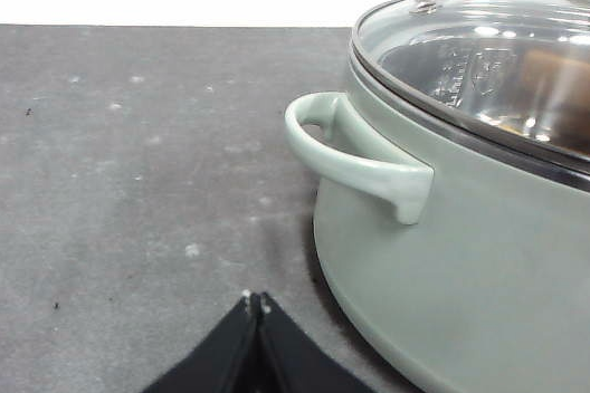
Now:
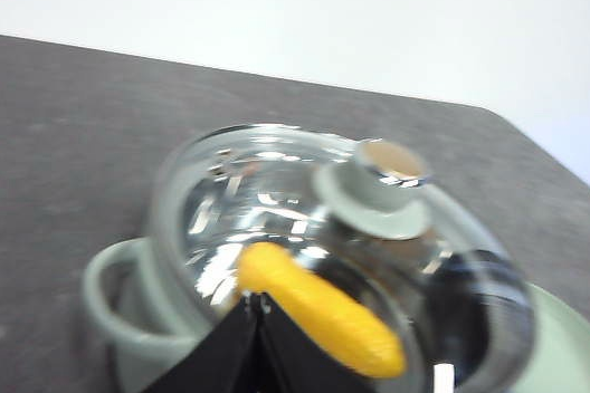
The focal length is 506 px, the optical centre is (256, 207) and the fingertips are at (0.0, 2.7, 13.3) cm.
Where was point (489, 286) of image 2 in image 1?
out of view
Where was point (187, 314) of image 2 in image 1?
[417, 141]
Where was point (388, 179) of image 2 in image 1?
out of view
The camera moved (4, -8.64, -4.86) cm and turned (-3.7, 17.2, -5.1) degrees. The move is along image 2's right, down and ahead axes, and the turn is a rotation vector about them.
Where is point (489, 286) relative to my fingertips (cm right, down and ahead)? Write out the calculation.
Match in image 1: out of view, so can't triangulate
Depth by eye ≈ 33.7 cm
Right of the camera = (x − centre x) × depth ÷ focal length = (489 − 256) × 33.7 ÷ 506 = 15.5 cm
Down from the camera = (y − centre y) × depth ÷ focal length = (286 − 207) × 33.7 ÷ 506 = 5.3 cm
From the fingertips = (right, down, depth) − fingertips = (15.5, 5.3, 33.7) − (0.0, 2.7, 13.3) = (15.5, 2.6, 20.4) cm
Between the fingers? no
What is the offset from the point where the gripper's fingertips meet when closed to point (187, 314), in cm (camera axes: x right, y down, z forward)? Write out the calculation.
Match in image 1: (417, 141)
Lens distortion: small
Without the rotation = (417, 141) rotated by (3.7, -17.2, 5.1) degrees = (267, 119)
Disparity in y = 119 − 314 = -195 px
Pixels from centre = 119 − 207 = -88 px
Depth = (focal length × move down − pixels from centre × move ahead) ÷ disparity = (506 × (-8.64) − (-88) × (-4.86)) ÷ (-195) = (-4371.84 − 427.68) ÷ (-195) = -4799.52 ÷ (-195) = 24.6 cm
Right of the camera = (x − centre x) × depth ÷ focal length = (187 − 256) × 24.6 ÷ 506 = -3.4 cm
Down from the camera = (y − centre y) × depth ÷ focal length = (314 − 207) × 24.6 ÷ 506 = 5.2 cm
From the fingertips = (right, down, depth) − fingertips = (-3.4, 5.2, 24.6) − (0.0, 2.7, 13.3) = (-3.4, 2.5, 11.3) cm
Between the fingers? no
